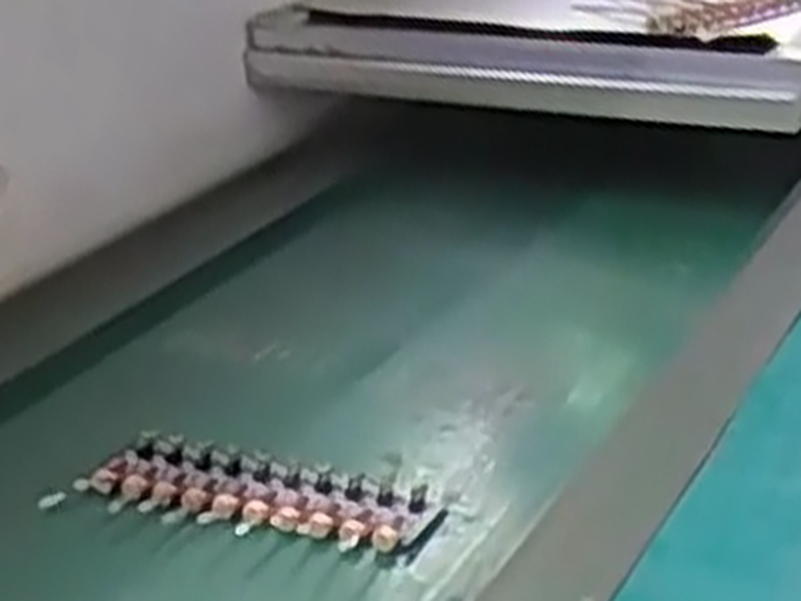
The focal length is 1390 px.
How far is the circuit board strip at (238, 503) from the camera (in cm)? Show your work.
Opposite edges: (98, 466), (440, 526)
Actual size ≈ 15.6 cm
Apparent size = √((440 − 98)² + (526 − 466)²) = 347 px
Distance from the camera = focal length × actual size ÷ apparent size = 1390 × 15.6 ÷ 347 = 62.5 cm
